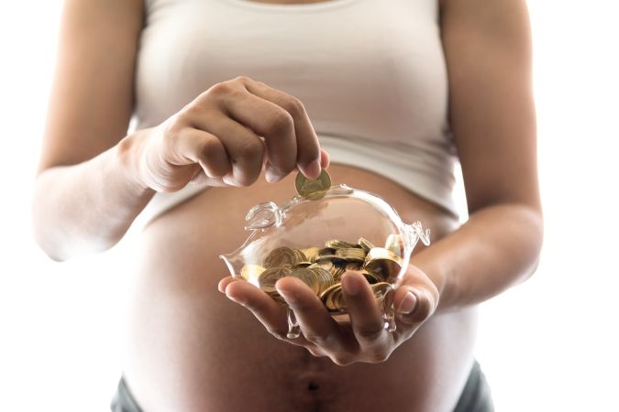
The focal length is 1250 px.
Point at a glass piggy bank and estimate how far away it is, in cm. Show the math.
Location: (326, 246)
Edge pixels: (220, 255), (427, 243)
Size in the image = sqrt((427 - 220)^2 + (255 - 243)^2) = 207 px
Physical size ≈ 14.9 cm
Depth = focal length * physical size / size in the image = 1250 * 14.9 / 207 = 90.0 cm
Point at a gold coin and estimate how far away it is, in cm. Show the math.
Location: (382, 264)
Edge pixels: (366, 257), (400, 269)
Size in the image = sqrt((400 - 366)^2 + (269 - 257)^2) = 36 px
Physical size ≈ 2.5 cm
Depth = focal length * physical size / size in the image = 1250 * 2.5 / 36 = 86.8 cm
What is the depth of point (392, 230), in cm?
91.4
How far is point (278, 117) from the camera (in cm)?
81.1
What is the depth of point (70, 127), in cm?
111.7
